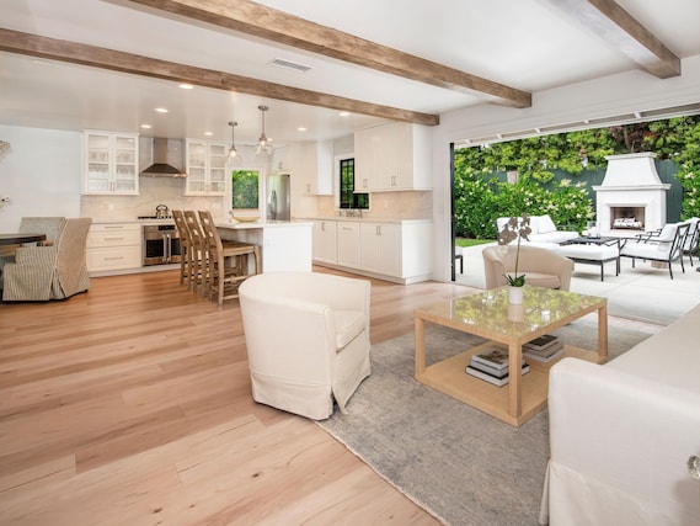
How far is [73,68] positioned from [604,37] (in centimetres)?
450

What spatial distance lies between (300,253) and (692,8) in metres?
4.49

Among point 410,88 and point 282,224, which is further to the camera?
point 282,224

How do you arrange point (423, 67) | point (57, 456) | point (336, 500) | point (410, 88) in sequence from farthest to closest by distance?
point (410, 88)
point (423, 67)
point (57, 456)
point (336, 500)

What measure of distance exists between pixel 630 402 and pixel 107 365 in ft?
10.5

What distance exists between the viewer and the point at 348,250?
719 centimetres

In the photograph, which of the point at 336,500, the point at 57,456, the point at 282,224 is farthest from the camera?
the point at 282,224

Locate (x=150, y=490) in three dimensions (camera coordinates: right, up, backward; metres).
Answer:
(-0.79, -0.91, -1.75)

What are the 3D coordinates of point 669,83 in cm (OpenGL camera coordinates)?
(293, 164, -385)

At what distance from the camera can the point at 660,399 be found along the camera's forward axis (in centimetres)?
112

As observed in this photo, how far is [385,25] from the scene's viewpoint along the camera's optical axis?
314 cm

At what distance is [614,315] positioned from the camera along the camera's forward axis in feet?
14.3

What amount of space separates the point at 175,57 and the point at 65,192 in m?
4.60

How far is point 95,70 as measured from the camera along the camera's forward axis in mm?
4173

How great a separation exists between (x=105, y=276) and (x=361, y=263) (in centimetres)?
412

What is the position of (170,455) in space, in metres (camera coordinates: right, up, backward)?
(-0.82, -0.88, -2.00)

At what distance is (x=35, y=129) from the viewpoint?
688 cm

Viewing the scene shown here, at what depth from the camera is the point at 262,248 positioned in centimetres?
548

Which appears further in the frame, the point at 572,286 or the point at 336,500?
the point at 572,286

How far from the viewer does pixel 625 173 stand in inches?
344

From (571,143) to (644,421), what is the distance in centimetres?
1029

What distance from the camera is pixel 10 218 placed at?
679cm

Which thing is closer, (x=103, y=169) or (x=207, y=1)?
(x=207, y=1)
